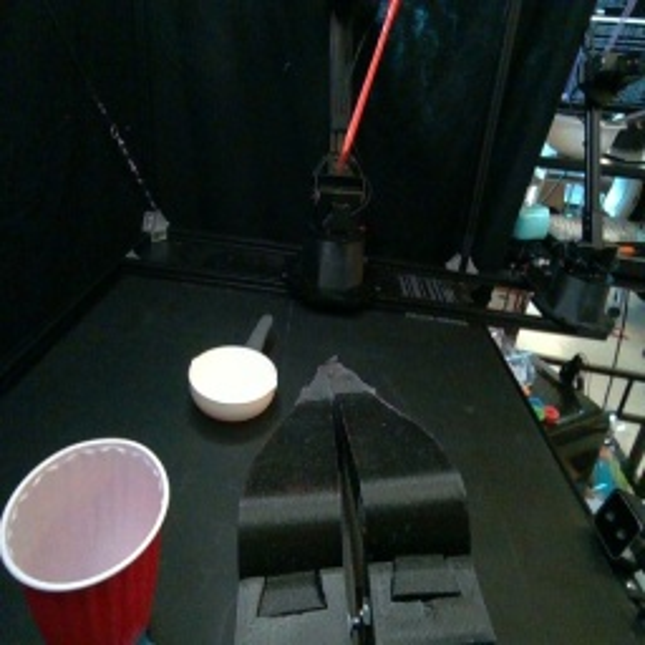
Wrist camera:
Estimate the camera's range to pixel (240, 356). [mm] Depth: 566 millimetres.
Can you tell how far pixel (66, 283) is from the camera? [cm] Somewhere near 64.1 centimetres.
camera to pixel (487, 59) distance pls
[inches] That's 32.5 inches.
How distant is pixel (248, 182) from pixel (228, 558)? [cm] I get 69.3 centimetres.
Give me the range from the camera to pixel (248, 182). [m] Around 0.920 metres.
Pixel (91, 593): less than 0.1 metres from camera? No.
